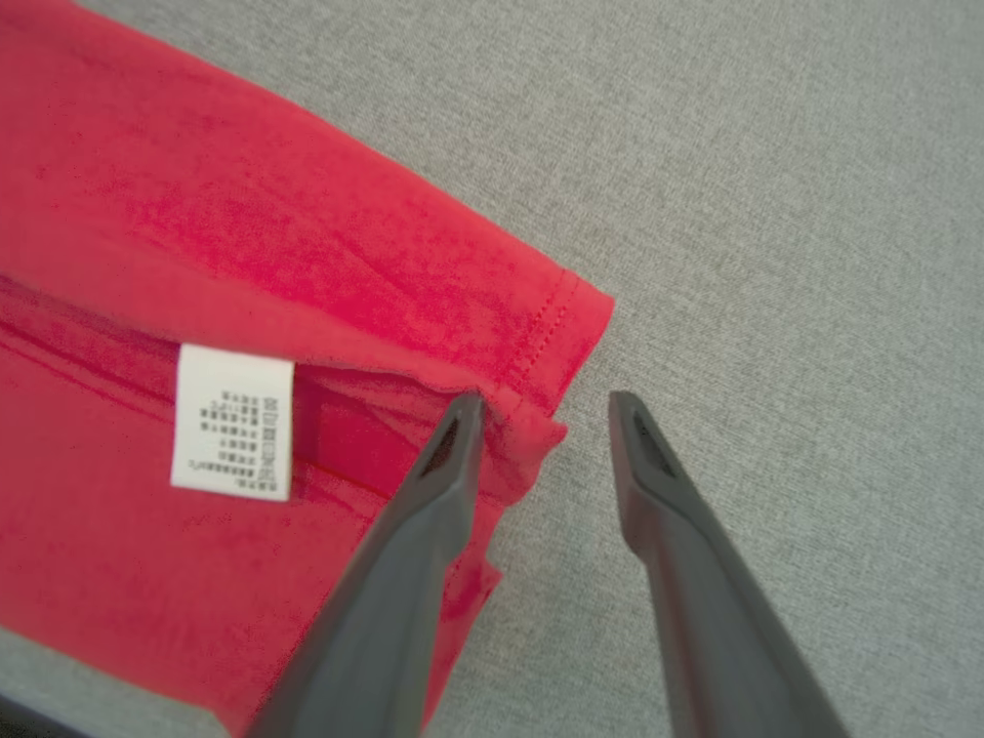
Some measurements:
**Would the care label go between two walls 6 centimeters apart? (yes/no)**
Yes.

